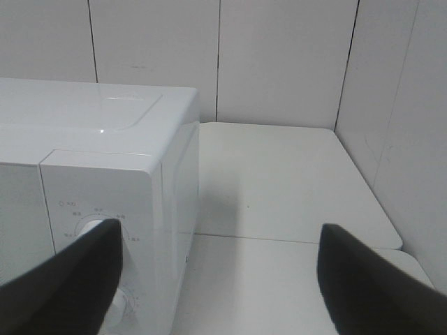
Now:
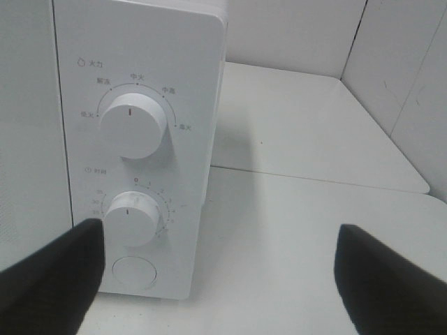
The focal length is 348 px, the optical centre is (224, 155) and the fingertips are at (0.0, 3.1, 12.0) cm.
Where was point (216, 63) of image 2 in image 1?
[150, 197]
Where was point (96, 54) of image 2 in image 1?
[70, 198]
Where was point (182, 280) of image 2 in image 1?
out of view
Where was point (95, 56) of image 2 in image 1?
[70, 199]
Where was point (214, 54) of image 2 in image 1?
[146, 192]
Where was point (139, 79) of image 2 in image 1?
[100, 211]
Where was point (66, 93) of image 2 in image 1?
[53, 223]
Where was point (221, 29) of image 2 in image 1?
[149, 177]
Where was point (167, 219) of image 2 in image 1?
[133, 304]
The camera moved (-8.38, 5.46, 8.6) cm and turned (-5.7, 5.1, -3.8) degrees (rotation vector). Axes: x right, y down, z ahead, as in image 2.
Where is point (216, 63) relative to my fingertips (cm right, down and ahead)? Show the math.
Same point in image 1: (150, 197)
Lens distortion: small
Corrected for the turn = (150, 197) rotated by (5.7, -5.1, 3.8) degrees = (116, 157)
Shift in x = 116 - 216 = -100 px
Pixels from centre = 116 - 224 = -108 px
Depth = (focal length · move right - pixels from centre · move ahead) / shift = (348 · (-8.38) - (-108) · 8.6) / (-100) = (-2916.24 - (-928.8)) / (-100) = -1987.44 / (-100) = 19.9 cm
Right of the camera = (x - centre x) · depth / focal length = (216 - 224) · 19.9 / 348 = -0.5 cm
Down from the camera = (y - centre y) · depth / focal length = (63 - 155) · 19.9 / 348 = -5.3 cm
Offset = (right, down, depth) - fingertips = (-0.5, -5.3, 19.9) - (0.0, 3.1, 12.0) = (-0.5, -8.4, 7.9) cm
Between the fingers? no
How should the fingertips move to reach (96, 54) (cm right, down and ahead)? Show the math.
Same point in image 1: (70, 198)
Lens distortion: small
Corrected for the turn = (70, 198) rotated by (5.7, -5.1, 3.8) degrees = (31, 153)
Shift in y = 153 - 54 = 99 px
Pixels from centre = 153 - 155 = -2 px
Depth = (focal length · move down - pixels from centre · move ahead) / shift = (348 · 5.46 - (-2) · 8.6) / 99 = (1900.08 - (-17.2)) / 99 = 1917.28 / 99 = 19.4 cm
Right of the camera = (x - centre x) · depth / focal length = (96 - 224) · 19.4 / 348 = -7.1 cm
Down from the camera = (y - centre y) · depth / focal length = (54 - 155) · 19.4 / 348 = -5.6 cm
Offset = (right, down, depth) - fingertips = (-7.1, -5.6, 19.4) - (0.0, 3.1, 12.0) = (-7.1, -8.7, 7.4) cm
Between the fingers? no
